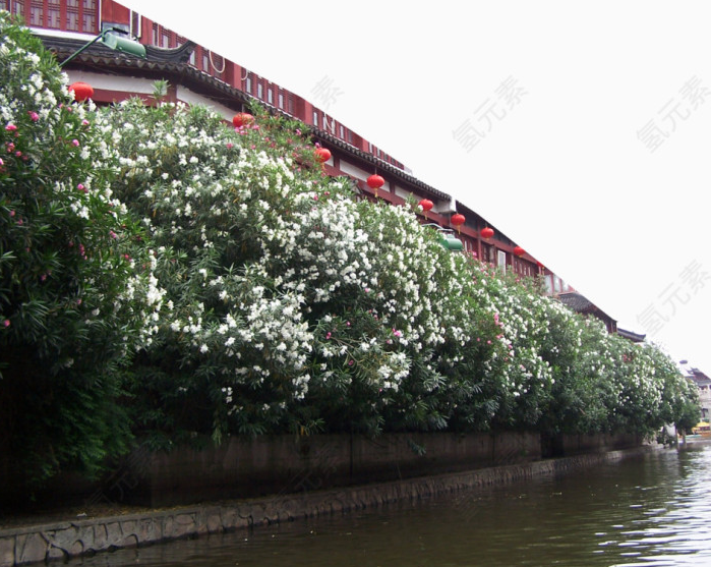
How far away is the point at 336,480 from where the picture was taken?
637 inches

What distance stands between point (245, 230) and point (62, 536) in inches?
203

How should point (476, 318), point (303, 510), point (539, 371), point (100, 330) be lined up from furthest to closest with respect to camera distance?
1. point (539, 371)
2. point (476, 318)
3. point (303, 510)
4. point (100, 330)

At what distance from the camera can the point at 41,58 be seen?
893cm

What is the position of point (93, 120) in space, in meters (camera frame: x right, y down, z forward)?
(-3.51, -2.18, 11.04)

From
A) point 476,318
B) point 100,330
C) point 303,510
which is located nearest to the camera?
point 100,330

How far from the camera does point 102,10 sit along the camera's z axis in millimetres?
21117

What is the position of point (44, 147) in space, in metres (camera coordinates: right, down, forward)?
(-3.08, -1.35, 8.15)

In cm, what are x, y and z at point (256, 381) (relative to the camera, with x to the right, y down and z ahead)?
(-141, 139, 1176)

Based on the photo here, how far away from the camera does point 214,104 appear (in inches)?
866

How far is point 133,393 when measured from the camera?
490 inches

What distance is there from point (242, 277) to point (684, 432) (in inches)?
1915

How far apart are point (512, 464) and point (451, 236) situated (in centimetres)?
824

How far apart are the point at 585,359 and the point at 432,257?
1604cm

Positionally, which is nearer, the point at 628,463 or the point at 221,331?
the point at 221,331

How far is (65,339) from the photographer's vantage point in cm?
850

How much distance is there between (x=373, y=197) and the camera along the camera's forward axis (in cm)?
2859

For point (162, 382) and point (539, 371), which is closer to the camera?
point (162, 382)

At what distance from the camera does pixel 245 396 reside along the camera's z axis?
499 inches

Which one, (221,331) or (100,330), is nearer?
(100,330)

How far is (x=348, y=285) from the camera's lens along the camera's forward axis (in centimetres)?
1371

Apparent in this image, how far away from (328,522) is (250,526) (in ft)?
4.07

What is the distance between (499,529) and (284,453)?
508 centimetres
